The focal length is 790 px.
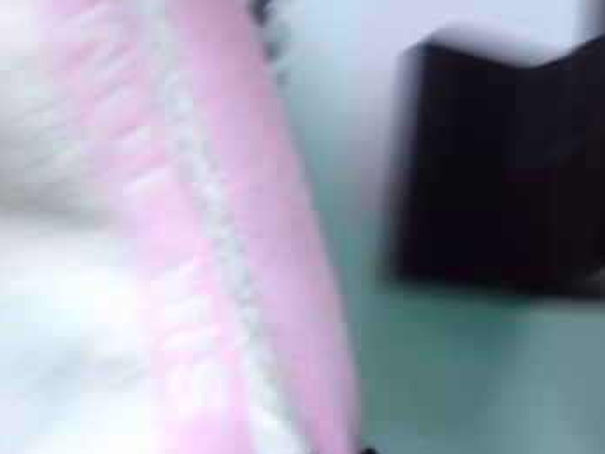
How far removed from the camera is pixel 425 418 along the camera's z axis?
0.943ft

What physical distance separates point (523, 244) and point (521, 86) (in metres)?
0.060

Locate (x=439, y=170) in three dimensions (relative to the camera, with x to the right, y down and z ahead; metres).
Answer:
(0.050, -0.020, 0.291)

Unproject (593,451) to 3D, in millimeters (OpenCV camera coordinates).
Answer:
(122, 94, 324)

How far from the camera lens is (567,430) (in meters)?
0.317

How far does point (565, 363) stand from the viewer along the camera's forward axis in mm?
317

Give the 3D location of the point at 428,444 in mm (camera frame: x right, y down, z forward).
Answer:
(47, 81, 288)

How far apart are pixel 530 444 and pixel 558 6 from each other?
17.2 cm

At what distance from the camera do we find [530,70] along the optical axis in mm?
310

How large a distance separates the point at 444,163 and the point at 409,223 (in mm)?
26

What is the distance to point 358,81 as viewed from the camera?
27.7cm

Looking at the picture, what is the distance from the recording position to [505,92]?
305 millimetres

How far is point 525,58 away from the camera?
30.9 cm

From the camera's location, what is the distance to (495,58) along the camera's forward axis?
0.994 ft

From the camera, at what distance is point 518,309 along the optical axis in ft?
1.007

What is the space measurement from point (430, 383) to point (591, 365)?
8.1 centimetres

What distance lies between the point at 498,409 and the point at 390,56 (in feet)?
0.456
